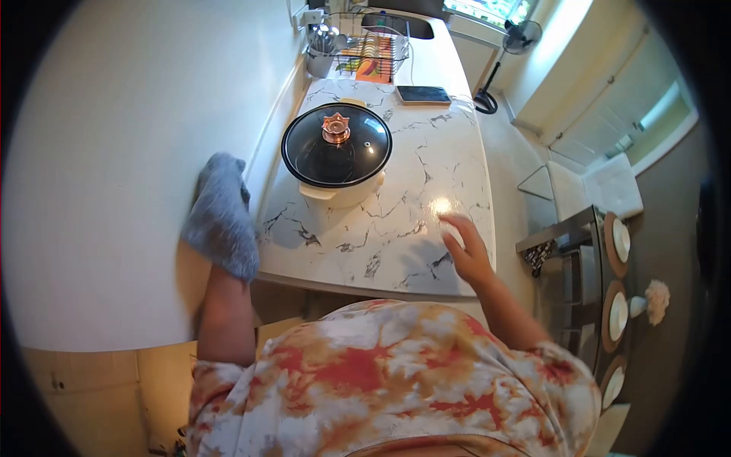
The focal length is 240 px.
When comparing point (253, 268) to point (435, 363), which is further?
point (253, 268)

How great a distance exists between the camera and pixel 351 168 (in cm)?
46.5

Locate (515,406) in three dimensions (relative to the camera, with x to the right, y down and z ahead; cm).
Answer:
(13.4, 15.3, 12.3)

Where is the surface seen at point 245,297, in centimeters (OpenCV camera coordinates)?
(-17.4, 10.5, 32.0)

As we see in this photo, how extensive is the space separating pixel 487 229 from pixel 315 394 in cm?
49.3

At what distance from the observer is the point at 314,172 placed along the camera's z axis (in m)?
0.45

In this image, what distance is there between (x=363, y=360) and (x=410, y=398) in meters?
0.07

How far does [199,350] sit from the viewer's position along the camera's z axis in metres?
0.27

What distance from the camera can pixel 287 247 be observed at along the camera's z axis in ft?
1.52

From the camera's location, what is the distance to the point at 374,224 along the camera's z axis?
0.49 meters

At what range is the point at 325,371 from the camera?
0.20m

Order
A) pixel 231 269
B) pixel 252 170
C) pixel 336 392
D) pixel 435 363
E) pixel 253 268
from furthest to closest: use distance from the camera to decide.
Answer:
pixel 252 170 > pixel 253 268 > pixel 231 269 > pixel 435 363 > pixel 336 392

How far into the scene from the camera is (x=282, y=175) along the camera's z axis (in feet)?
1.65

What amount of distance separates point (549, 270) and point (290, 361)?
6.581 ft

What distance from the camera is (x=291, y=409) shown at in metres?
0.16

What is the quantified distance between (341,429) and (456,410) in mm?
96

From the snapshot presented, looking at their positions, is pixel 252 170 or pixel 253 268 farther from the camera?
pixel 252 170

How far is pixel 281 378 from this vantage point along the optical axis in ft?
0.63

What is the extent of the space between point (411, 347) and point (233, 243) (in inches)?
10.46

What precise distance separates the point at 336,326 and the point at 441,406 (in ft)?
0.53

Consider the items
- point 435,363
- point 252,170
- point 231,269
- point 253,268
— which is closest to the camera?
point 435,363

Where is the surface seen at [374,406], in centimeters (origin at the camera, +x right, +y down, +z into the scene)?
(1.4, 15.4, 16.1)
